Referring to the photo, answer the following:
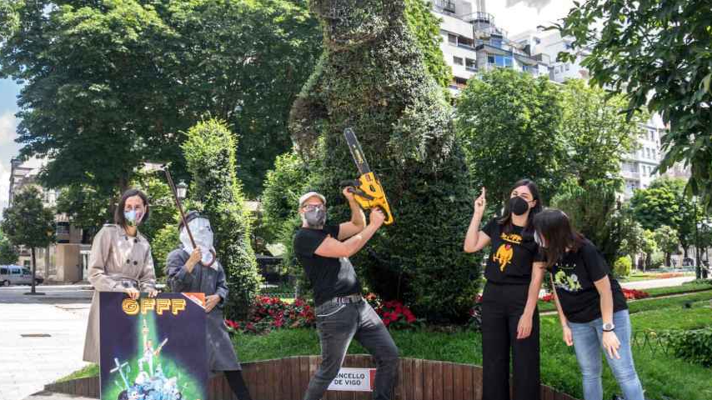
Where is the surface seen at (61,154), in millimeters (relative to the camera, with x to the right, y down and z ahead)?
(-12244, -1891, 28931)

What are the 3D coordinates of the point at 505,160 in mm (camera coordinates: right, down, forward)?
(6381, -1689, 29505)

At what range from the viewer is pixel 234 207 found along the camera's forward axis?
9.76m

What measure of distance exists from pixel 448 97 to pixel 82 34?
21.5m

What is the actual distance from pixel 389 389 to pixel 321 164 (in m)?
3.67

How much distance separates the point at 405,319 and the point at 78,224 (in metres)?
40.4

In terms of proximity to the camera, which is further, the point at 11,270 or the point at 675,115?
the point at 11,270

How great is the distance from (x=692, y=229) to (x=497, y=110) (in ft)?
159

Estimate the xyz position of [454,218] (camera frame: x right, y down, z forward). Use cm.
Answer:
(116, 22, 818)

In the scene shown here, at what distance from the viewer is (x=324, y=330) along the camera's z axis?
5.79 meters

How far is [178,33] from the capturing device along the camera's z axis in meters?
28.2

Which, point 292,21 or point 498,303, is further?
point 292,21

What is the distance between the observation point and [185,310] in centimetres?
570

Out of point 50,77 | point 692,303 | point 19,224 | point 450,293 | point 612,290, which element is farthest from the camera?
point 19,224

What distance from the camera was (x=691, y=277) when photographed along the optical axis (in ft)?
148

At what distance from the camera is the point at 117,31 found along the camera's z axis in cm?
2716

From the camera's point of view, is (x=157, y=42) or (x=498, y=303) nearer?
(x=498, y=303)

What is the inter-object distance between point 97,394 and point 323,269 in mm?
3740

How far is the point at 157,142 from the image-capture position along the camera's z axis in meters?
30.1

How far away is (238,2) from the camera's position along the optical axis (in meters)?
28.2

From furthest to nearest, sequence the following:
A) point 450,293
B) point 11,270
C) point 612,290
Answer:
point 11,270
point 450,293
point 612,290

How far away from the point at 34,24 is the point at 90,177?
259 inches

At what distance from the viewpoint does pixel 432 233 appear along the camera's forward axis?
8150 mm
